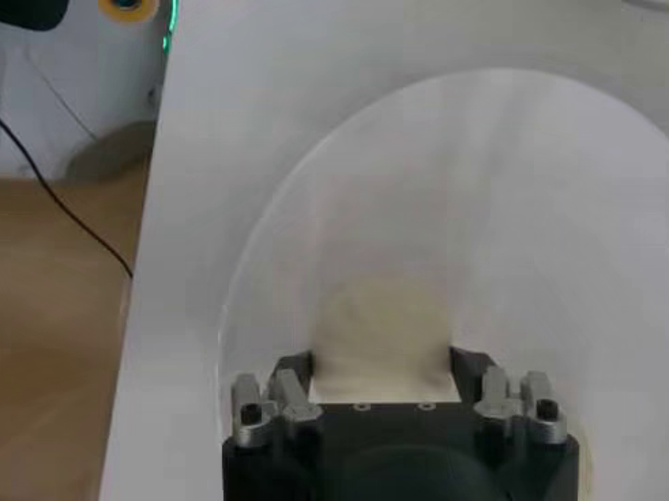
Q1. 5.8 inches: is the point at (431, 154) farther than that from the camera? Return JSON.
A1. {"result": true}

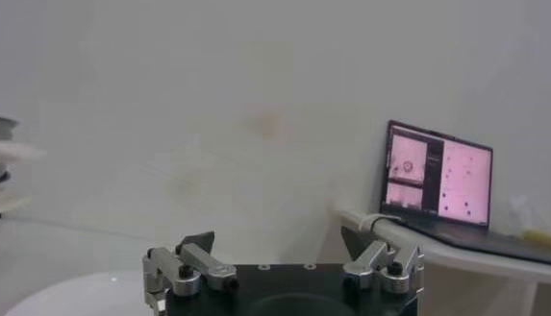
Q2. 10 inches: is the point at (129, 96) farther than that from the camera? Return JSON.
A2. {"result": true}

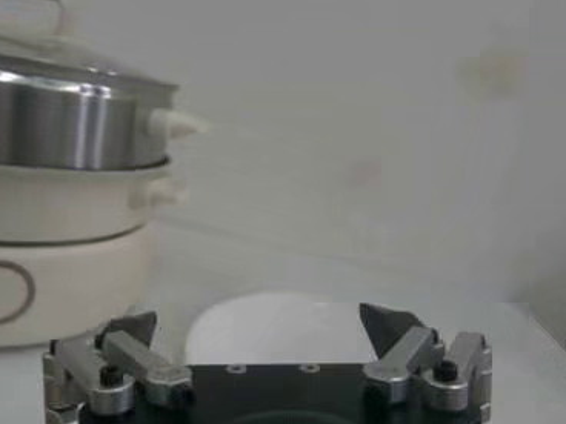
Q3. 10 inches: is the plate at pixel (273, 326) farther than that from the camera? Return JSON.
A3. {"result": true}

